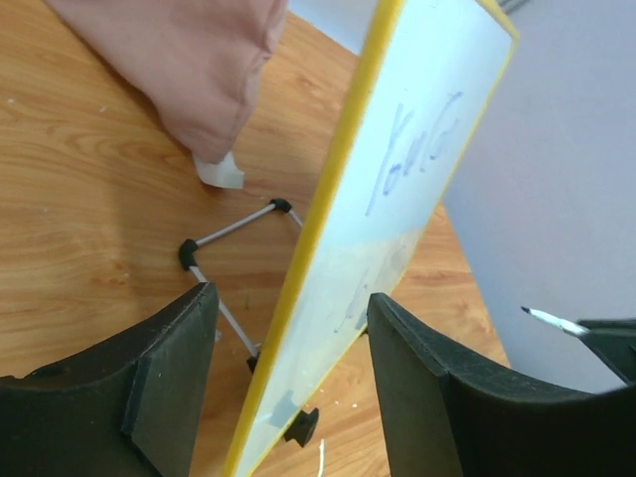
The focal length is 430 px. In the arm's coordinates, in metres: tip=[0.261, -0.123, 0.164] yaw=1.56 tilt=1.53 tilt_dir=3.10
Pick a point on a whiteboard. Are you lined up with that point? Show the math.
Whiteboard: pixel (438, 45)
Going straight down, the gripper lands at: (100, 394)
Offset right in the picture ≈ 0.008 m
Offset up in the picture ≈ 0.085 m
Picture right, in the arm's axes = (cos(yaw), sin(yaw)) = (cos(1.56), sin(1.56)) = (0.011, 1.000)
Picture up, in the arm's axes = (-sin(yaw), cos(yaw)) = (-1.000, 0.011)
Move = offset right × picture right + offset up × picture up = 0.008 × (0.011, 1.000) + 0.085 × (-1.000, 0.011) = (-0.085, 0.009) m
New position = tip + move = (0.261, -0.123) + (-0.085, 0.009) = (0.176, -0.114) m
Length of the move = √((-0.085)² + 0.009²) = 0.085 m
Lined up (within 0.02 m)? 0.085 ≥ 0.02, so no
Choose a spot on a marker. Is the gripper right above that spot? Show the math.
Marker: pixel (570, 328)
Going straight down, the gripper lands at: (100, 394)
Offset right in the picture ≈ 0.300 m
Offset up in the picture ≈ 0.086 m
Picture right, in the arm's axes = (cos(yaw), sin(yaw)) = (cos(1.56), sin(1.56)) = (0.011, 1.000)
Picture up, in the arm's axes = (-sin(yaw), cos(yaw)) = (-1.000, 0.011)
Move = offset right × picture right + offset up × picture up = 0.300 × (0.011, 1.000) + 0.086 × (-1.000, 0.011) = (-0.083, 0.301) m
New position = tip + move = (0.261, -0.123) + (-0.083, 0.301) = (0.178, 0.178) m
Length of the move = √((-0.083)² + 0.301²) = 0.312 m
Lined up (within 0.02 m)? 0.312 ≥ 0.02, so no
